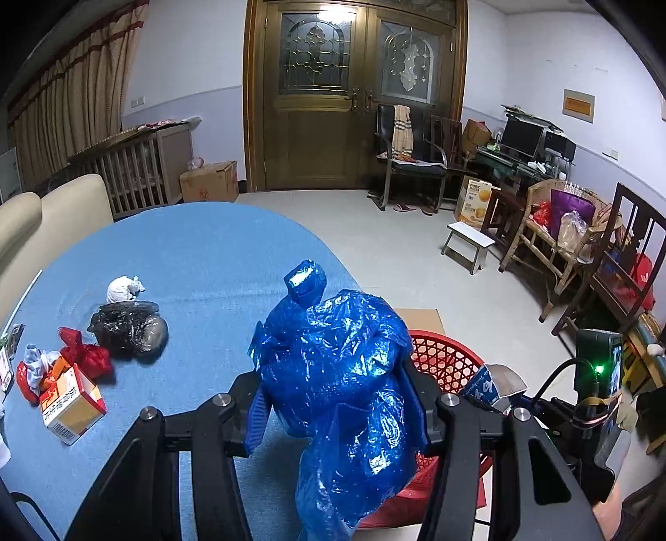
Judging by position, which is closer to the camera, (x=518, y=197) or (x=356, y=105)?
(x=518, y=197)

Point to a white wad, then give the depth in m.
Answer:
(123, 288), 0.283 m

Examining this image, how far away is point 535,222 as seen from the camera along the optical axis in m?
1.217

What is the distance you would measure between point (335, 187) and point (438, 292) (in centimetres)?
176.4

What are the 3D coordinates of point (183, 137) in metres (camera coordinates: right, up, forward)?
(-1.352, 1.359, 1.754)

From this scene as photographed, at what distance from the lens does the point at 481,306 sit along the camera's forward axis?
4.062 ft

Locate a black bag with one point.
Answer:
[127,329]

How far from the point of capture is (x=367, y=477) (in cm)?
6.8

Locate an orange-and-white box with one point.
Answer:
(71, 408)

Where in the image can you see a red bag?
(83, 354)

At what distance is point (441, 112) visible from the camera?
82.76 inches

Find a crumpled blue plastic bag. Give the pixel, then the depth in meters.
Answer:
(333, 375), 0.088 meters

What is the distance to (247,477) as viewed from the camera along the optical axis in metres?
0.161

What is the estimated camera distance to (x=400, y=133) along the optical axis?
6.784 ft

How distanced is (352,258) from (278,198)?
3.944 feet

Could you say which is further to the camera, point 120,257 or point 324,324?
point 120,257

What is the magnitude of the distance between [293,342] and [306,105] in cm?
260.2

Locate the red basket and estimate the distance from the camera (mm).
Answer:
(446,362), 358 mm

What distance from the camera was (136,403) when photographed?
195mm

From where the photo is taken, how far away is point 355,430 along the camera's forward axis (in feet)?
0.256

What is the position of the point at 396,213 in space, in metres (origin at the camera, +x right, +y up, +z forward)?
(0.575, 0.642, 2.151)

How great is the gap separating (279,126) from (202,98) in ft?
2.799

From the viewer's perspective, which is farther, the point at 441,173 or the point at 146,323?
the point at 441,173
